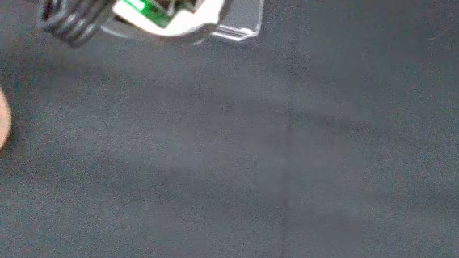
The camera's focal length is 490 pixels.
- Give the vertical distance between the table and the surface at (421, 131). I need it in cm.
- 0.0 centimetres.
